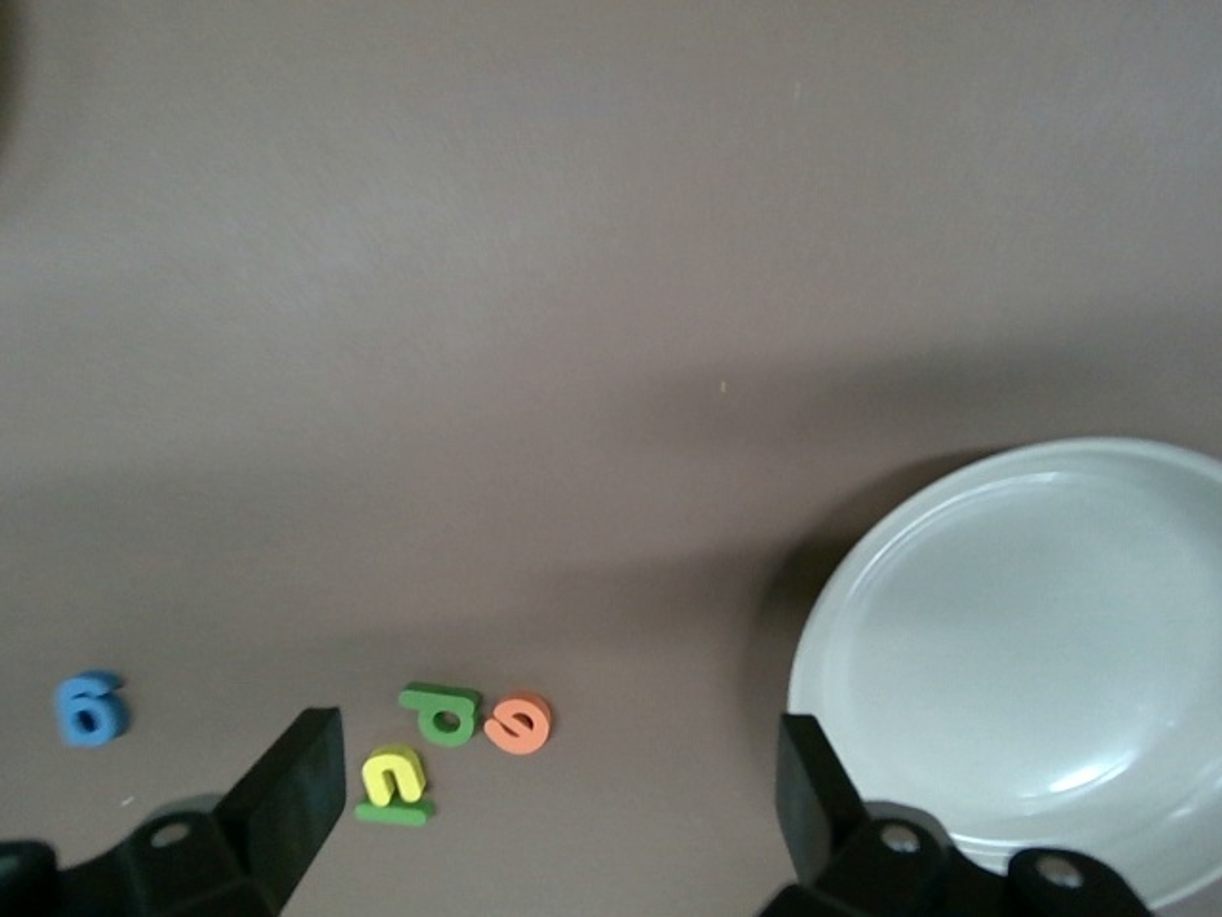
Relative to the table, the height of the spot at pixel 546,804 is 0.000 meters.
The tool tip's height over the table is 0.137 meters.
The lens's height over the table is 0.283 meters.
